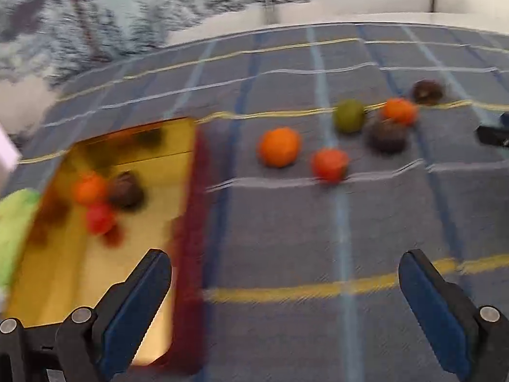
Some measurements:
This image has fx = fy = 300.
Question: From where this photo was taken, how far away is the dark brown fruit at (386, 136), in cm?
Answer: 27.7 cm

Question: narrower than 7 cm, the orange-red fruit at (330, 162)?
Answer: yes

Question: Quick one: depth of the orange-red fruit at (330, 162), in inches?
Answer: 10.0 in

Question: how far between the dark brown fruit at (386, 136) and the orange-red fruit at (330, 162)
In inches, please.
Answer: 2.8 in

